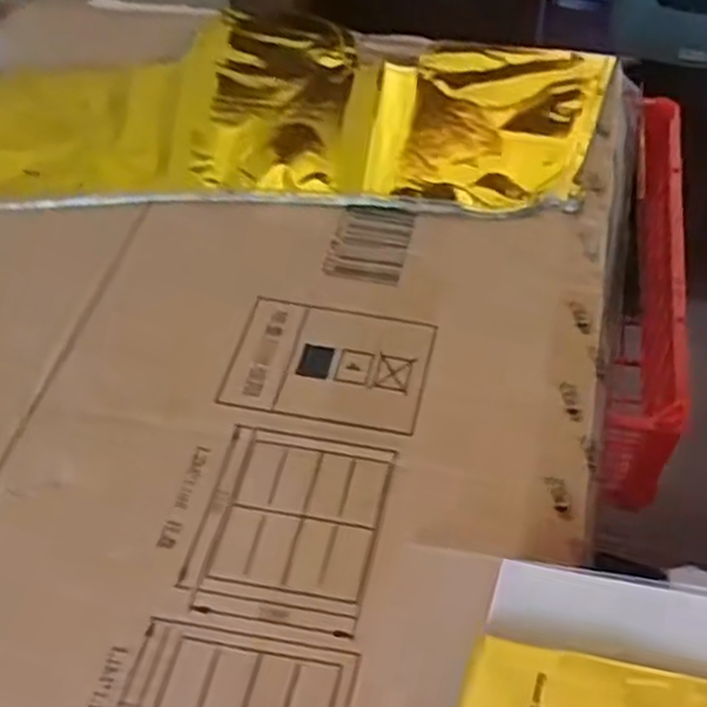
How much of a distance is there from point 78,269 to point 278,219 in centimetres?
10.2

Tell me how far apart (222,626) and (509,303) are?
20.5cm

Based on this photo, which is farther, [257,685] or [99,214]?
[99,214]

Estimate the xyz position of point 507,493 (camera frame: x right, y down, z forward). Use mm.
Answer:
(68, 61, 357)

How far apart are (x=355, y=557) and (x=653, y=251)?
617 mm

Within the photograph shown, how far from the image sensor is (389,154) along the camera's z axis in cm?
49.8

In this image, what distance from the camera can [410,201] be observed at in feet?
1.532

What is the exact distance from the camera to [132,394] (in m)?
0.399

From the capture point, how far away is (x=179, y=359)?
1.342ft

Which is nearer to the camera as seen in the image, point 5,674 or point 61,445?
point 5,674

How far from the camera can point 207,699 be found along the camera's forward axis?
0.314m

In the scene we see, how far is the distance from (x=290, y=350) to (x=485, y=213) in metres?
0.136

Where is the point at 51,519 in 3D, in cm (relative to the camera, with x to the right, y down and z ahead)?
(-11.9, 6.7, 36.1)

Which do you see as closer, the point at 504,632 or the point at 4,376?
the point at 504,632

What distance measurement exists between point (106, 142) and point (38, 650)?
0.956 feet

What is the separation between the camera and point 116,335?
42.1 cm

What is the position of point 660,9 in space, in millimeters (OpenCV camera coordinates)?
(670, -745, 1774)

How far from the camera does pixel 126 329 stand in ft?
1.386

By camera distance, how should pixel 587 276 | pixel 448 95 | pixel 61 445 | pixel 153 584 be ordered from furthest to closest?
1. pixel 448 95
2. pixel 587 276
3. pixel 61 445
4. pixel 153 584

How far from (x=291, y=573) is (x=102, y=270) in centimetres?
19.2

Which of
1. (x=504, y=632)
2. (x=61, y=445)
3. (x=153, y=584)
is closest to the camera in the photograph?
(x=504, y=632)

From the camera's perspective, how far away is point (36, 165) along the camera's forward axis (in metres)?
0.501

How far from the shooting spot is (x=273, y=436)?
1.249 feet
